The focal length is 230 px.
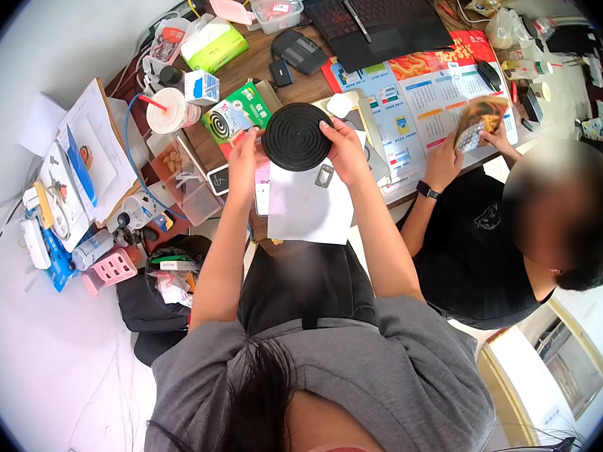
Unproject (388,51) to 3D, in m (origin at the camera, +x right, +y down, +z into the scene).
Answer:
(0.209, -0.418, 0.405)

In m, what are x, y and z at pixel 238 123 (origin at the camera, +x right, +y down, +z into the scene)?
(-0.136, -0.224, 0.456)

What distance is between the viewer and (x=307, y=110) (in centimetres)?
35.8

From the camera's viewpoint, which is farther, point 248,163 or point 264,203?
point 264,203

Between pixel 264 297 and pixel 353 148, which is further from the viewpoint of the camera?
pixel 264 297

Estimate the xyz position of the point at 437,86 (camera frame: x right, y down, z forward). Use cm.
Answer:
(35.5, -36.9, 44.4)

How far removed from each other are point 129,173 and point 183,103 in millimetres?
199

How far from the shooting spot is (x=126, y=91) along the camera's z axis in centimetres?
45.9

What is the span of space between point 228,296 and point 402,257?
288 mm

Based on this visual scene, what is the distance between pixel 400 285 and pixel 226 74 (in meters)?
0.58

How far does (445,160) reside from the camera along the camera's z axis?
0.43 m

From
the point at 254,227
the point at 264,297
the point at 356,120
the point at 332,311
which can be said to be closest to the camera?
the point at 332,311

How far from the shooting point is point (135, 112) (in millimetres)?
500

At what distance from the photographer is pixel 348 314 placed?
1.419 feet

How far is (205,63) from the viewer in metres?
0.37

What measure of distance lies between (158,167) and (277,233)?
1.279ft

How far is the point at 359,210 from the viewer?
1.263ft

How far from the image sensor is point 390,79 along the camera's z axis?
1.468 feet

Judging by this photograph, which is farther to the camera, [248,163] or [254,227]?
[254,227]

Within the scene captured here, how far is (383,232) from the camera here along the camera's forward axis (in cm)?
35.9

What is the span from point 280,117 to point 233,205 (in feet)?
0.54

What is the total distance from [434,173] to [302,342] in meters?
0.45

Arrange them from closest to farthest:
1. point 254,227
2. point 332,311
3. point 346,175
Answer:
point 346,175, point 332,311, point 254,227
